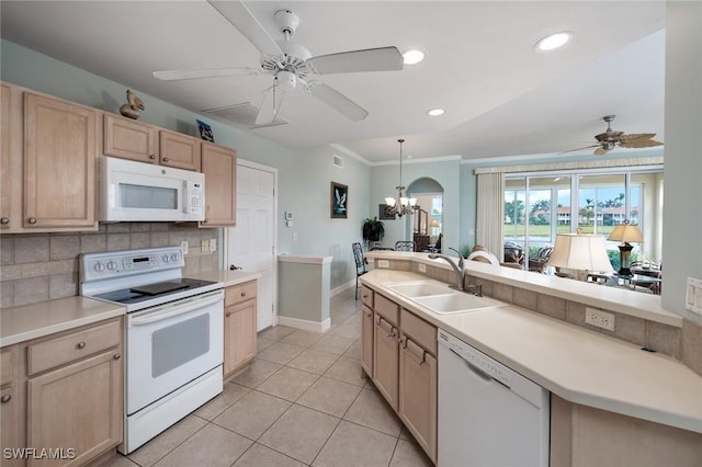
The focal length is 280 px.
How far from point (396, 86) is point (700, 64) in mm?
1598

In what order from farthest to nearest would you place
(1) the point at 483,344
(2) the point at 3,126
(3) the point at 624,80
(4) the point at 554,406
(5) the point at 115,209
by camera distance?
(3) the point at 624,80
(5) the point at 115,209
(2) the point at 3,126
(1) the point at 483,344
(4) the point at 554,406

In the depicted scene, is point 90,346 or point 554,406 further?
point 90,346

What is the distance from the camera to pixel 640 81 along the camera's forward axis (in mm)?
2795

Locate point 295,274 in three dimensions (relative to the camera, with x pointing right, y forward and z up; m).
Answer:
(-0.75, 3.82, -0.56)

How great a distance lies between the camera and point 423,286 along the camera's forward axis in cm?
239

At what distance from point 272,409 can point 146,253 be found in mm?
1595

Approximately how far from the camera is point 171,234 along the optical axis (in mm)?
2580

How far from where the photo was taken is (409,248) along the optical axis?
21.9ft

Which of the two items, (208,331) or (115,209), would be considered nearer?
(115,209)

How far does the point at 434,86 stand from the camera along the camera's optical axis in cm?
221

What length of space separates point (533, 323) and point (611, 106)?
3.57m

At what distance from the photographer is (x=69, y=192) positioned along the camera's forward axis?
170cm

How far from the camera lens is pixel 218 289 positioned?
2.32 meters

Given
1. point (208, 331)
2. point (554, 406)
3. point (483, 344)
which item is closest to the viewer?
point (554, 406)

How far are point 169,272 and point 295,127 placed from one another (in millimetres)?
1939

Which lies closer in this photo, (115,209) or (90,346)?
(90,346)

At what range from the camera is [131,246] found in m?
2.26

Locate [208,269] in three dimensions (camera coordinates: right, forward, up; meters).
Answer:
(-1.48, 2.93, -0.37)

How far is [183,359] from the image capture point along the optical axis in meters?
2.03

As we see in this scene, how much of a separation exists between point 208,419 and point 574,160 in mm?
7452

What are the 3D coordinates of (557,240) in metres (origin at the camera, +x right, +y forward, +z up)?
(1.54, 2.09, -0.05)

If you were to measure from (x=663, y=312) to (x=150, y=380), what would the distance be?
2684 millimetres
